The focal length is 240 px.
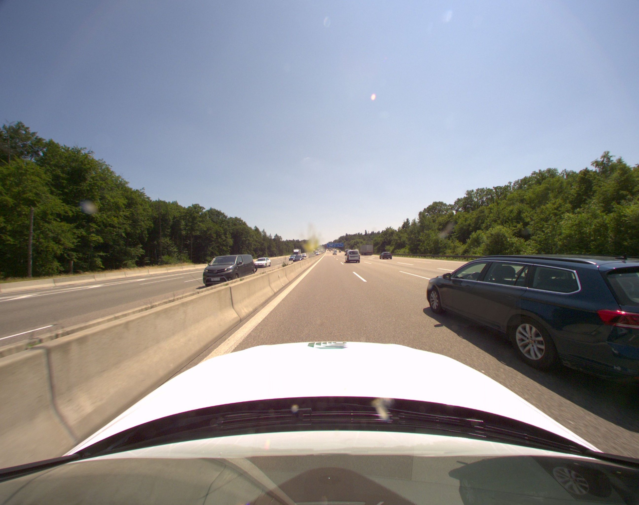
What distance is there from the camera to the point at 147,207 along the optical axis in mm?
67670

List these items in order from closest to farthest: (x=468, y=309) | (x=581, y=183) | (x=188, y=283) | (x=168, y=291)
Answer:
(x=468, y=309) → (x=168, y=291) → (x=188, y=283) → (x=581, y=183)

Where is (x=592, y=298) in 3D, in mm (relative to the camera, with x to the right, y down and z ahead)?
(2769, 483, 2464)

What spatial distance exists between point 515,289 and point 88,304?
15.1 m

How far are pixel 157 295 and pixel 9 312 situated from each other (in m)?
5.05

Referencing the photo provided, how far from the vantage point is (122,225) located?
61.7m

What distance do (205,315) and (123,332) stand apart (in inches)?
67.2

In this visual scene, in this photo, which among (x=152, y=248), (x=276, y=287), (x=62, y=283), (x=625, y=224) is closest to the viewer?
(x=276, y=287)

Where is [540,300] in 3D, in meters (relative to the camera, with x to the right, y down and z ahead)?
(2.69, 0.60, 2.97)

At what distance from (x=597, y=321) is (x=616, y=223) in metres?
29.7

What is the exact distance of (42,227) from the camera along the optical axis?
3952 centimetres

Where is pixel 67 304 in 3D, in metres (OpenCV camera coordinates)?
(-12.01, 2.47, 11.20)

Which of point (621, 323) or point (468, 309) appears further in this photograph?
point (468, 309)

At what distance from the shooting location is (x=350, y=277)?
1463cm

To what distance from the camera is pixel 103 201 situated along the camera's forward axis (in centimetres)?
5776

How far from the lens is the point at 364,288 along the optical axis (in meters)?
9.85

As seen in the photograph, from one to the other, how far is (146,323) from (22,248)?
53.8 meters

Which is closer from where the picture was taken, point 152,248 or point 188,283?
point 188,283

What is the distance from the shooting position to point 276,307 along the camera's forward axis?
6766 millimetres

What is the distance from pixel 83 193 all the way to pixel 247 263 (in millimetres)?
51811

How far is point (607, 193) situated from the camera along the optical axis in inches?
1146

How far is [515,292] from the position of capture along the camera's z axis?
3410 millimetres

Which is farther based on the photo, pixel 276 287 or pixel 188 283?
pixel 188 283
